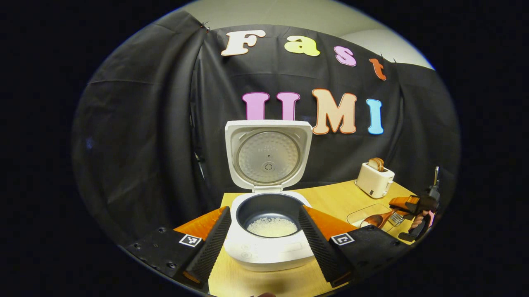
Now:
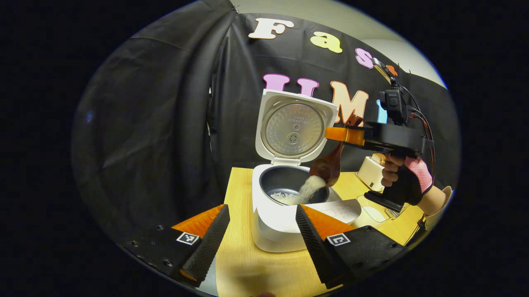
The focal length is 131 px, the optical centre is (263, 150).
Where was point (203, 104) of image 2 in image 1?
[185, 137]
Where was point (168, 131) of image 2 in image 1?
[155, 168]
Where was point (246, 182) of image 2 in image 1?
hidden
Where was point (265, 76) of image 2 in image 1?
[244, 97]
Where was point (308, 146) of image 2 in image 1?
[288, 171]
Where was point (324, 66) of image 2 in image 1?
[303, 74]
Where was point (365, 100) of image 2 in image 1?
[353, 102]
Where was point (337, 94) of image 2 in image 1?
[321, 103]
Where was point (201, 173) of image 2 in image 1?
[197, 200]
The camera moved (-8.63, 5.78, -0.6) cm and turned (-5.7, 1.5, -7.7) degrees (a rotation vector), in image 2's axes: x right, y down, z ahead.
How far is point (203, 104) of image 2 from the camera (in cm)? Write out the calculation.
Match in image 1: (185, 137)
Lens distortion: too large to triangulate
Estimated depth ≈ 51.8 cm
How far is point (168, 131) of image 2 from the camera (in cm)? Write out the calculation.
Match in image 1: (155, 168)
Lens distortion: too large to triangulate
Estimated depth ≈ 35.8 cm
